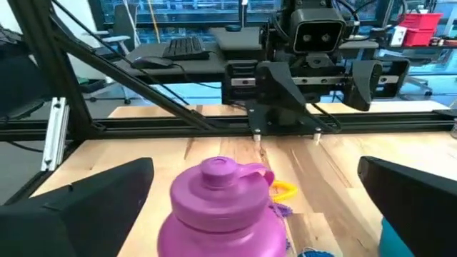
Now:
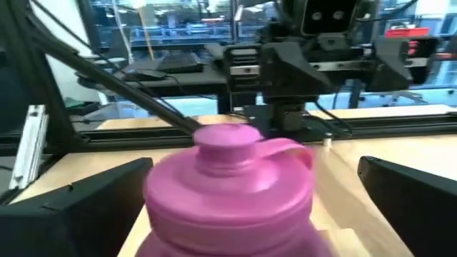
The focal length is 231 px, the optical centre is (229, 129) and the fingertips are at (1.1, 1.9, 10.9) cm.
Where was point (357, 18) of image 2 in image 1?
[342, 38]
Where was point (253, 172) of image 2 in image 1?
[233, 186]
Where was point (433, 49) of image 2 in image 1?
[404, 69]
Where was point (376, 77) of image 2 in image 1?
[351, 93]
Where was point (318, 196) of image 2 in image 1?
[299, 184]
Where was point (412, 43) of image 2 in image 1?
[386, 63]
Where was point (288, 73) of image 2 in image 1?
[277, 89]
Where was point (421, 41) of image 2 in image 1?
[394, 62]
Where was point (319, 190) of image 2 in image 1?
[301, 179]
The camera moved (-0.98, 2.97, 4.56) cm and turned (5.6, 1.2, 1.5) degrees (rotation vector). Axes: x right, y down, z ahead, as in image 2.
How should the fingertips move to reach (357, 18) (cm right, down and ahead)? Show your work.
Match in image 1: (342, 38)
Lens distortion: small
Without the rotation = (342, 38) rotated by (-5.6, -1.2, -1.5) degrees = (330, 61)
Parallax in y = 61 − 18 = 43 px
Pixels from centre = 61 − 129 = -68 px
Depth = (focal length × move down − pixels from centre × move ahead) ÷ parallax = (231 × 2.97 − (-68) × 4.56) ÷ 43 = (686.07 − (-310.08)) ÷ 43 = 996.15 ÷ 43 = 23.2 cm
Right of the camera ≈ 13.0 cm
Down from the camera ≈ -11.3 cm
From the fingertips = (right, down, depth) − fingertips = (13.0, -11.3, 23.2) − (1.1, 1.9, 10.9) = (11.9, -13.2, 12.3) cm
Between the fingers? no
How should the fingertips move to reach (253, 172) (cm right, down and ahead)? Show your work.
Match in image 1: (233, 186)
Lens distortion: small
Without the rotation = (233, 186) rotated by (-5.6, -1.2, -1.5) degrees = (230, 211)
Parallax in y = 211 − 172 = 39 px
Pixels from centre = 211 − 129 = 82 px
Depth = (focal length × move down − pixels from centre × move ahead) ÷ parallax = (231 × 2.97 − 82 × 4.56) ÷ 39 = (686.07 − 373.92) ÷ 39 = 312.15 ÷ 39 = 8.0 cm
Right of the camera = (x − centre x) × depth ÷ focal length = (253 − 229) × 8.0 ÷ 231 = 0.8 cm
Down from the camera = (y − centre y) × depth ÷ focal length = (172 − 129) × 8.0 ÷ 231 = 1.5 cm
From the fingertips = (right, down, depth) − fingertips = (0.8, 1.5, 8.0) − (1.1, 1.9, 10.9) = (-0.3, -0.4, -2.9) cm
Between the fingers? maybe
